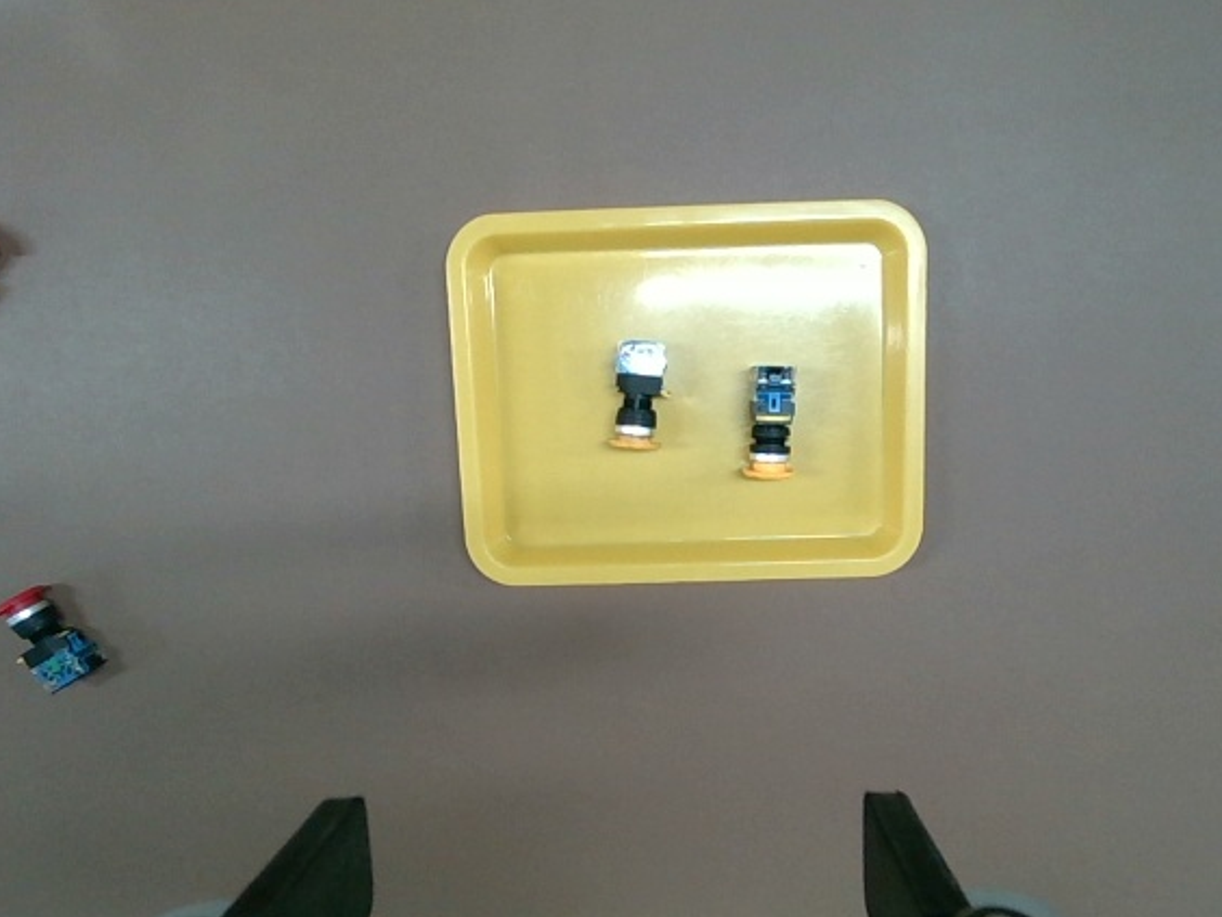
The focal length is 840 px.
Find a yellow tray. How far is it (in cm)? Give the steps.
Pixel: (813, 285)
Edges: (458, 401), (923, 386)
Size in the image = √((923 - 458)² + (401 - 386)²) = 465 px
Real size ≈ 33.3 cm
Depth = focal length × real size / size in the image = 840 × 33.3 / 465 = 60.2 cm
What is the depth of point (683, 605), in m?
0.647
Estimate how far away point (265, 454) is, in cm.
63.8
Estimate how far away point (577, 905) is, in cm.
68.9
